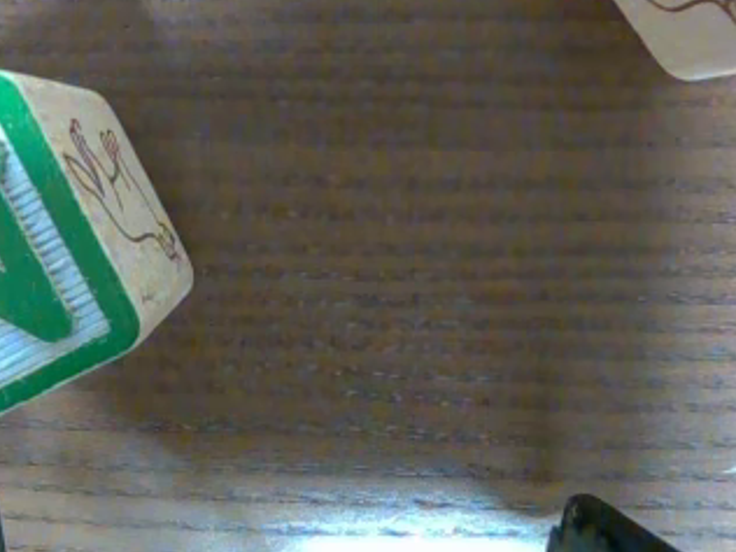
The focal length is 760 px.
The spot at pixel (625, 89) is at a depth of 9.8 centimeters.
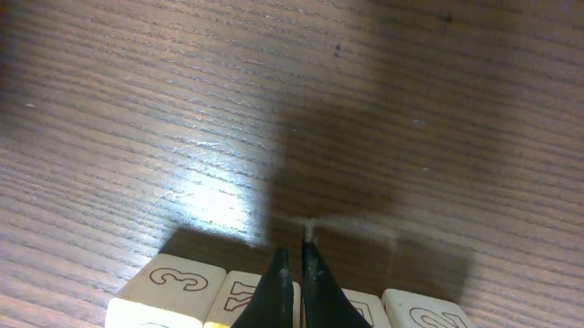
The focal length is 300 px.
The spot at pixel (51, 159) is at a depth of 11.5 centimeters.
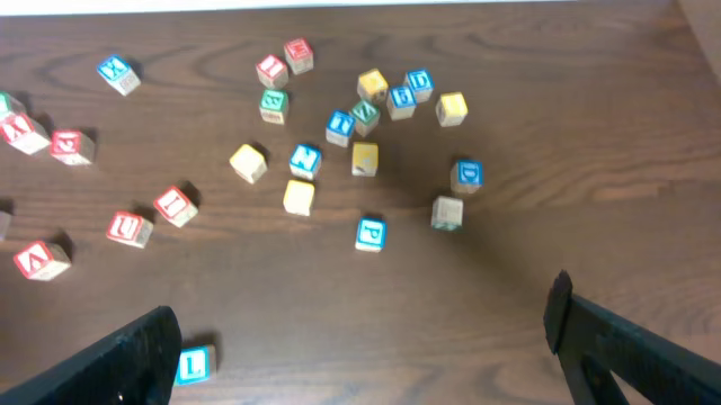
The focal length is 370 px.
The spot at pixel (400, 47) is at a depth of 54.7 centimeters.
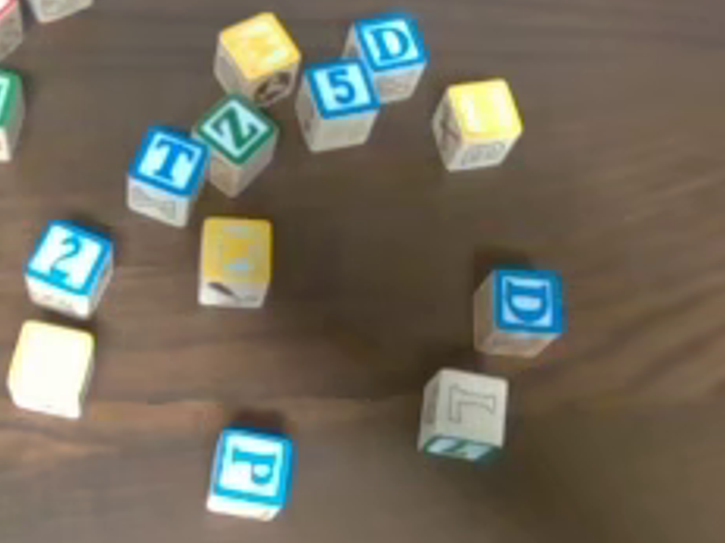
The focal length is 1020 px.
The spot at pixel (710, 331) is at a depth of 52.5 centimeters.
